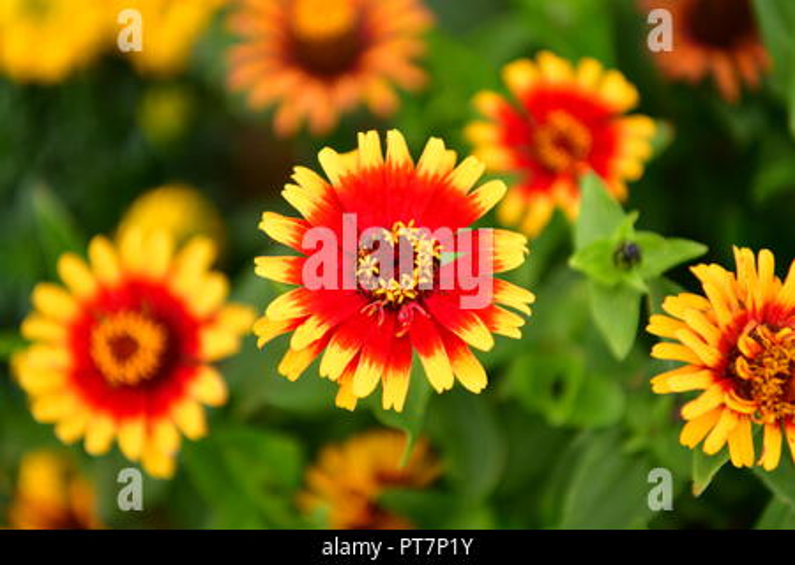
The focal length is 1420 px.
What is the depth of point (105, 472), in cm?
34.9
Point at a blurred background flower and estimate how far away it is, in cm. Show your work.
Location: (131, 346)
Opposite edges: (85, 449), (195, 239)
Size in the image = √((195 - 85)² + (449 - 239)²) = 237 px
Actual size ≈ 5.5 cm
Distance from the camera = focal length × actual size / size in the image = 1420 × 5.5 / 237 = 33.0 cm
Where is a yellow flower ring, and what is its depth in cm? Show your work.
Location: (382, 286)
Opposite edges: (354, 406), (428, 142)
Size in the image = √((428 - 354)² + (406 - 142)²) = 274 px
Actual size ≈ 5.2 cm
Distance from the camera = focal length × actual size / size in the image = 1420 × 5.2 / 274 = 26.9 cm
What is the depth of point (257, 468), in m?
0.338
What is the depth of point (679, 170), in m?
0.401
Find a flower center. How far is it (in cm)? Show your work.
Location: (398, 263)
Opposite edges: (364, 292), (431, 237)
Size in the image = √((431 - 364)² + (292 - 237)²) = 87 px
Actual size ≈ 1.7 cm
Distance from the camera = focal length × actual size / size in the image = 1420 × 1.7 / 87 = 27.7 cm
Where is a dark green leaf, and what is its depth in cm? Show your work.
Location: (615, 315)
Opposite edges: (606, 286), (626, 355)
Size in the image = √((626 - 606)² + (355 - 286)²) = 72 px
Actual size ≈ 1.5 cm
Distance from the camera = focal length × actual size / size in the image = 1420 × 1.5 / 72 = 29.6 cm
